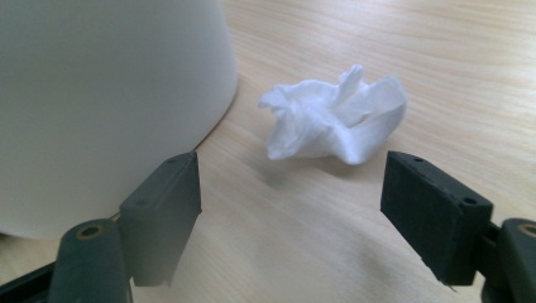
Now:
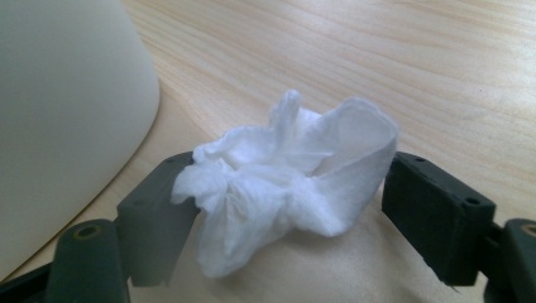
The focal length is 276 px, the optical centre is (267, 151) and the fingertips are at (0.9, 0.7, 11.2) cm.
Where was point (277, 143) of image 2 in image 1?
[338, 96]
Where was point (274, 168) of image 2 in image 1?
[329, 111]
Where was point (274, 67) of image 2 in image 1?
[319, 59]
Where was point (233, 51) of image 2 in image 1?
[287, 49]
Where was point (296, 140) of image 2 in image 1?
[348, 99]
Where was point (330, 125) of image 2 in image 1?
[371, 93]
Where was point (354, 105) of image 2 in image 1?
[388, 81]
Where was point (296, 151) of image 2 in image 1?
[345, 107]
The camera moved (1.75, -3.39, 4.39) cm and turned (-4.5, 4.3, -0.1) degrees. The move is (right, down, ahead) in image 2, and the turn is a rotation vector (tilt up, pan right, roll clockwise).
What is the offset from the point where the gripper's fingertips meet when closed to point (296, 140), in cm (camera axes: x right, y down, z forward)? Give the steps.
Same point in image 1: (348, 99)
Lens distortion: small
With the camera's turn undone = (348, 99) rotated by (4.5, -4.3, 0.1) degrees = (327, 78)
Shift in y = 78 − 140 = -62 px
Pixels from centre = 78 − 151 = -73 px
Depth = (focal length × move down − pixels from centre × move ahead) / shift = (276 × (-3.39) − (-73) × 4.39) / (-62) = (-935.64 − (-320.47)) / (-62) = -615.17 / (-62) = 9.9 cm
Right of the camera = (x − centre x) × depth / focal length = (296 − 267) × 9.9 / 276 = 1.0 cm
Down from the camera = (y − centre y) × depth / focal length = (140 − 151) × 9.9 / 276 = -0.4 cm
From the fingertips = (right, down, depth) − fingertips = (1.0, -0.4, 9.9) − (0.9, 0.7, 11.2) = (0.1, -1.1, -1.3) cm
Would the fingertips close on that exact spot? maybe
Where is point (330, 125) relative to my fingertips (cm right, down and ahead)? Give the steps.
Same point in image 1: (371, 93)
Lens distortion: small
With the camera's turn undone = (371, 93) rotated by (4.5, -4.3, 0.1) degrees = (350, 72)
Shift in y = 72 − 125 = -53 px
Pixels from centre = 72 − 151 = -79 px
Depth = (focal length × move down − pixels from centre × move ahead) / shift = (276 × (-3.39) − (-79) × 4.39) / (-53) = (-935.64 − (-346.81)) / (-53) = -588.83 / (-53) = 11.1 cm
Right of the camera = (x − centre x) × depth / focal length = (330 − 267) × 11.1 / 276 = 2.5 cm
Down from the camera = (y − centre y) × depth / focal length = (125 − 151) × 11.1 / 276 = -1.0 cm
From the fingertips = (right, down, depth) − fingertips = (2.5, -1.0, 11.1) − (0.9, 0.7, 11.2) = (1.6, -1.7, -0.1) cm
Would the fingertips close on that exact spot? maybe
